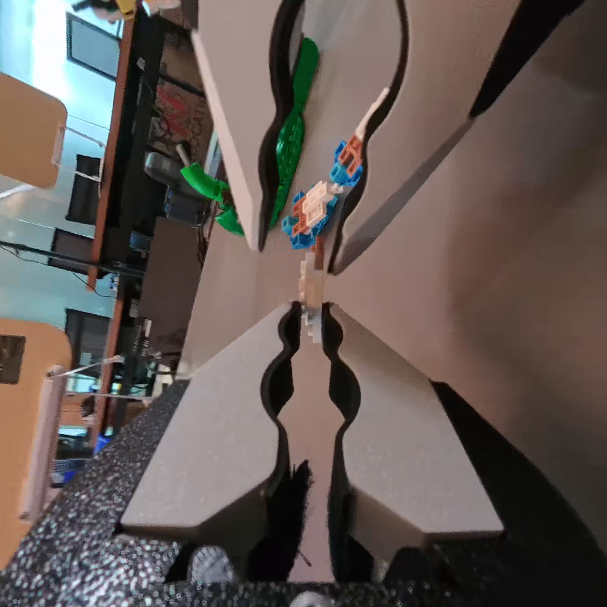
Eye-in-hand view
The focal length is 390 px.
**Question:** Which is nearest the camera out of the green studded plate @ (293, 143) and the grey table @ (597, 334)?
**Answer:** The grey table sits closer.

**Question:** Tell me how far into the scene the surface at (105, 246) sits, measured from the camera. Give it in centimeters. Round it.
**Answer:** Estimated at 170 cm.

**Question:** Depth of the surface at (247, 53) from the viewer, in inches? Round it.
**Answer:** 4 in, roughly.

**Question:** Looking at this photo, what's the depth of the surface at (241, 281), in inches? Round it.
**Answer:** Roughly 15 in from the viewpoint.

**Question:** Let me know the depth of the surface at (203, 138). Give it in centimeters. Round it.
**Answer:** It's about 379 cm away.

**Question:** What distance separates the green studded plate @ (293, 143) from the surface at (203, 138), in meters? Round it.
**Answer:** I get 3.83 m.

